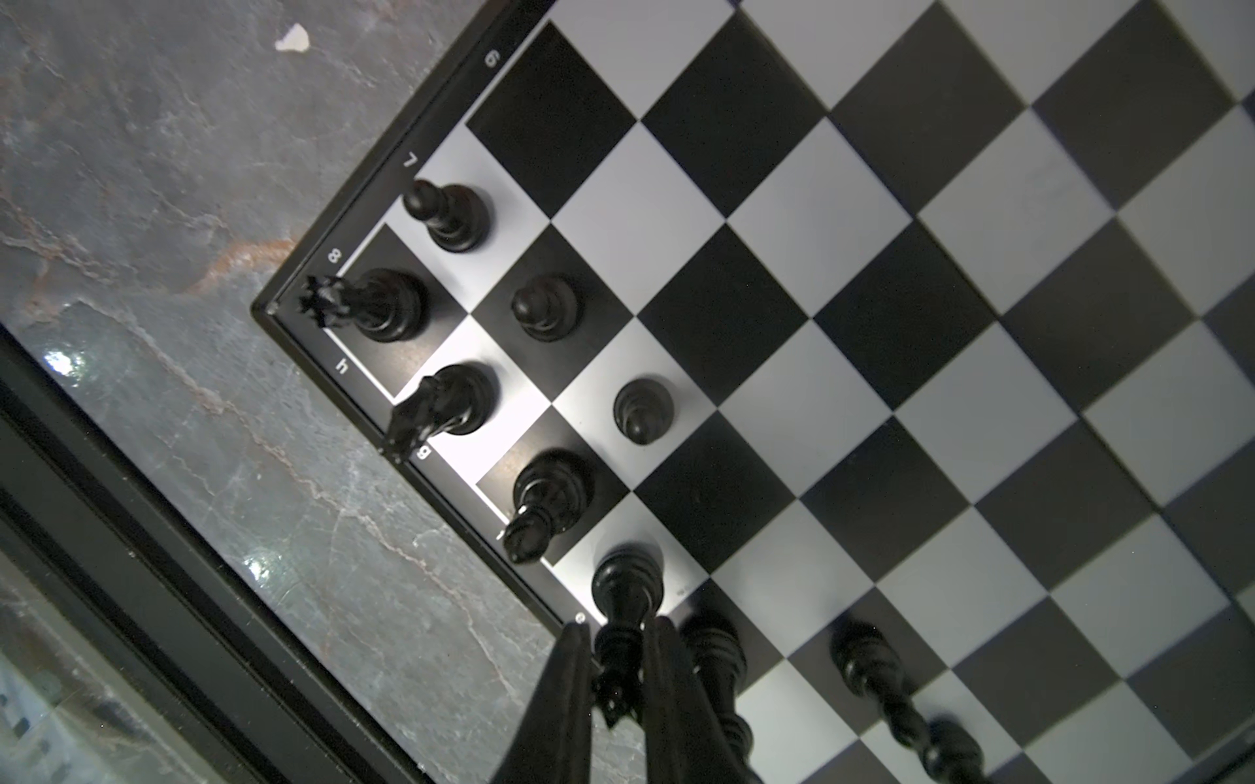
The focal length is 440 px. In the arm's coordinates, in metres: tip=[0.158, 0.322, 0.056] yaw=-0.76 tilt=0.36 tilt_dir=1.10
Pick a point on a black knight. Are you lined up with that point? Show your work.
Black knight: pixel (442, 404)
Going straight down, the gripper lands at: (607, 639)
Offset right in the picture ≈ -0.038 m
Offset up in the picture ≈ 0.046 m
Picture right, in the arm's axes = (cos(yaw), sin(yaw)) = (cos(-0.76), sin(-0.76)) = (0.725, -0.689)
Picture up, in the arm's axes = (-sin(yaw), cos(yaw)) = (0.689, 0.725)
Move = offset right × picture right + offset up × picture up = -0.038 × (0.725, -0.689) + 0.046 × (0.689, 0.725) = (0.004, 0.060) m
New position = tip + move = (0.158, 0.322) + (0.004, 0.060) = (0.162, 0.382) m
Length of the move = √(0.004² + 0.060²) = 0.060 m
Lined up (within 0.02 m)? 0.060 ≥ 0.02, so no
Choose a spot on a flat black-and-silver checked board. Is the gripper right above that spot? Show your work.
Flat black-and-silver checked board: pixel (848, 306)
Going straight down, the gripper lands at: (607, 639)
Offset right in the picture ≈ 0.058 m
Offset up in the picture ≈ 0.067 m
Picture right, in the arm's axes = (cos(yaw), sin(yaw)) = (cos(-0.76), sin(-0.76)) = (0.725, -0.689)
Picture up, in the arm's axes = (-sin(yaw), cos(yaw)) = (0.689, 0.725)
Move = offset right × picture right + offset up × picture up = 0.058 × (0.725, -0.689) + 0.067 × (0.689, 0.725) = (0.088, 0.009) m
New position = tip + move = (0.158, 0.322) + (0.088, 0.009) = (0.246, 0.331) m
Length of the move = √(0.088² + 0.009²) = 0.088 m
Lined up (within 0.02 m)? 0.088 ≥ 0.02, so no
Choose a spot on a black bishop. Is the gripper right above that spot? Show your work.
Black bishop: pixel (543, 502)
Going straight down, the gripper lands at: (607, 639)
Offset right in the picture ≈ -0.016 m
Offset up in the picture ≈ 0.023 m
Picture right, in the arm's axes = (cos(yaw), sin(yaw)) = (cos(-0.76), sin(-0.76)) = (0.725, -0.689)
Picture up, in the arm's axes = (-sin(yaw), cos(yaw)) = (0.689, 0.725)
Move = offset right × picture right + offset up × picture up = -0.016 × (0.725, -0.689) + 0.023 × (0.689, 0.725) = (0.004, 0.028) m
New position = tip + move = (0.158, 0.322) + (0.004, 0.028) = (0.162, 0.350) m
Length of the move = √(0.004² + 0.028²) = 0.028 m
Lined up (within 0.02 m)? 0.028 ≥ 0.02, so no
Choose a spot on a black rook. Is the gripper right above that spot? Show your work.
Black rook: pixel (367, 306)
Going straight down, the gripper lands at: (607, 639)
Offset right in the picture ≈ -0.058 m
Offset up in the picture ≈ 0.067 m
Picture right, in the arm's axes = (cos(yaw), sin(yaw)) = (cos(-0.76), sin(-0.76)) = (0.725, -0.689)
Picture up, in the arm's axes = (-sin(yaw), cos(yaw)) = (0.689, 0.725)
Move = offset right × picture right + offset up × picture up = -0.058 × (0.725, -0.689) + 0.067 × (0.689, 0.725) = (0.004, 0.089) m
New position = tip + move = (0.158, 0.322) + (0.004, 0.089) = (0.162, 0.411) m
Length of the move = √(0.004² + 0.089²) = 0.089 m
Lined up (within 0.02 m)? 0.089 ≥ 0.02, so no
